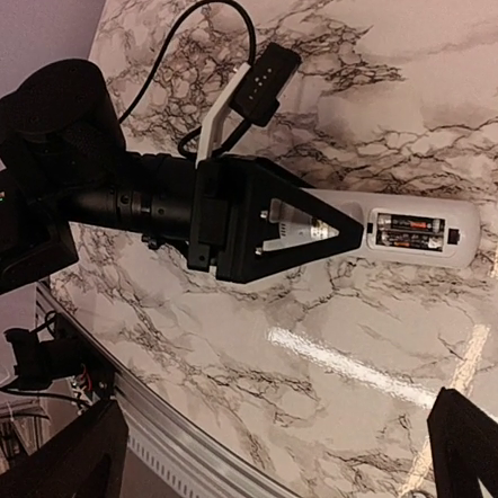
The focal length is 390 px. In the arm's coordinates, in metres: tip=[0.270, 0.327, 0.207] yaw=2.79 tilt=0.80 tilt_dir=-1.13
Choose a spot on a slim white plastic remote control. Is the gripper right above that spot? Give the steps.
Slim white plastic remote control: at (458, 234)
Going straight down, the gripper lands at: (439, 310)
Gap right in the picture ≈ 0.017 m
Gap up in the picture ≈ 0.052 m
Picture right, in the arm's axes = (cos(yaw), sin(yaw)) = (cos(2.79), sin(2.79)) = (-0.939, 0.344)
Picture up, in the arm's axes = (-sin(yaw), cos(yaw)) = (-0.344, -0.939)
Move = gap right × picture right + gap up × picture up = 0.017 × (-0.939, 0.344) + 0.052 × (-0.344, -0.939) = (-0.034, -0.043) m
New position = tip + move = (0.270, 0.327) + (-0.034, -0.043) = (0.236, 0.284) m
Distance to move = √((-0.034)² + (-0.043)²) = 0.055 m
Lined up (within 0.02 m)? 0.055 ≥ 0.02, so no
